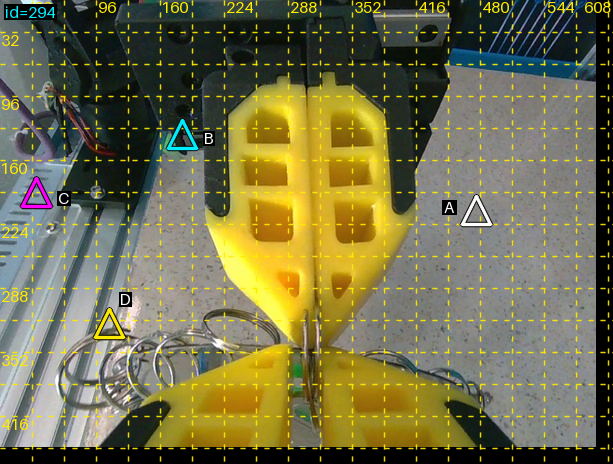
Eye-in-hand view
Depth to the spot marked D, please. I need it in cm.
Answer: 29.1 centimetres
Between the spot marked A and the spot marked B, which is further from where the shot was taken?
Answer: The spot marked A
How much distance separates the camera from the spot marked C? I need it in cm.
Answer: 35.3 centimetres
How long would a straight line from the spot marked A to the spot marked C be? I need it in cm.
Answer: 46.5 centimetres
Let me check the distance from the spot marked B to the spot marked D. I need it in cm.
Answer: 21.9 centimetres
